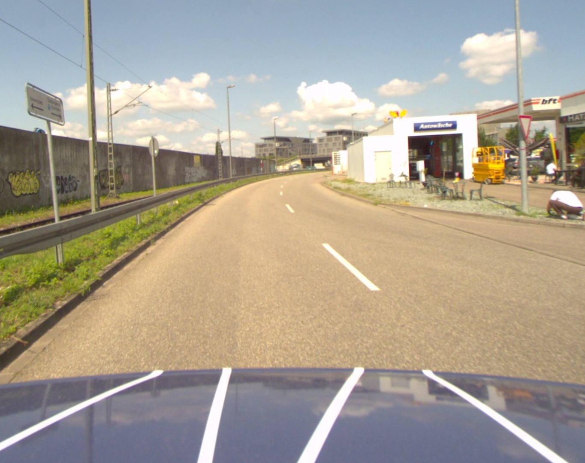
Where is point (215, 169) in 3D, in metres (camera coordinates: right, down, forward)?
(-12.31, -9.59, 59.03)

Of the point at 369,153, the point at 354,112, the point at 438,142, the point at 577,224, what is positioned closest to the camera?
the point at 577,224

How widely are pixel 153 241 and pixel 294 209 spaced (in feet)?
25.0

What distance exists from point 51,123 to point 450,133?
33.1 meters

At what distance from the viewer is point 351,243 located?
8712 mm

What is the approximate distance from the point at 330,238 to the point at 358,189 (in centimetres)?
1547

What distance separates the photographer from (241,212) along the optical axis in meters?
14.1

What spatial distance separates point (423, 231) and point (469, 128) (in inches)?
836

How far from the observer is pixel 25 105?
4572 mm

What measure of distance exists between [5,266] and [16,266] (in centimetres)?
11

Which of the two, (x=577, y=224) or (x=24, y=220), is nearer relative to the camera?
(x=577, y=224)

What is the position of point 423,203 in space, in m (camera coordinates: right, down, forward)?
(4.79, -1.14, 15.81)

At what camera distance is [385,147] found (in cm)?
2871

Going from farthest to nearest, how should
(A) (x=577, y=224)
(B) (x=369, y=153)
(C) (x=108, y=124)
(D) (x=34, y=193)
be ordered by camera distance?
(B) (x=369, y=153), (C) (x=108, y=124), (D) (x=34, y=193), (A) (x=577, y=224)

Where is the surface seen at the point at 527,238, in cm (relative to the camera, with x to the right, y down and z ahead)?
(487, 4, 941)

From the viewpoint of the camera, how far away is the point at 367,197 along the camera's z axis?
19215mm

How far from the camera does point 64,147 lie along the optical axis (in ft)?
68.9

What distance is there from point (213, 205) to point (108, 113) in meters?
12.5

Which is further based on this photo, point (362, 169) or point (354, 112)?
point (354, 112)

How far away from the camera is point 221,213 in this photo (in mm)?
14425

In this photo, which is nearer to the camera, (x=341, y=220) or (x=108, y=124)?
(x=341, y=220)

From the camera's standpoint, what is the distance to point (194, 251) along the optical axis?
7933mm

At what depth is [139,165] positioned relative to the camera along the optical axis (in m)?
31.6
